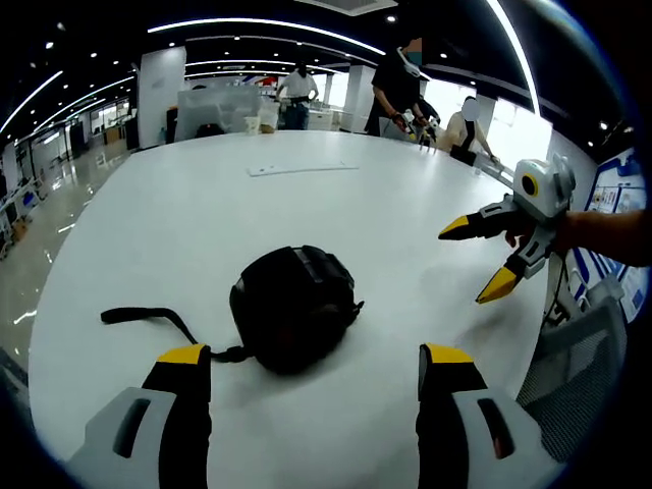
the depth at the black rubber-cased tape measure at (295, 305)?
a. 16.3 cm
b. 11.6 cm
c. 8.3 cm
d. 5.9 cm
b
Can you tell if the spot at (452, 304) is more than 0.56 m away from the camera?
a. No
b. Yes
a
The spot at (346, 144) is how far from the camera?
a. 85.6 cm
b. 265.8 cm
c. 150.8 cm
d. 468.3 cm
a
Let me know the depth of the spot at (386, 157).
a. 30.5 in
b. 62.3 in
a
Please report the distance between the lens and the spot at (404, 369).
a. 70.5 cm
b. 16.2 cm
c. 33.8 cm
b
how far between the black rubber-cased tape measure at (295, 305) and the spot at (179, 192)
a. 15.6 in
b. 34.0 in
a
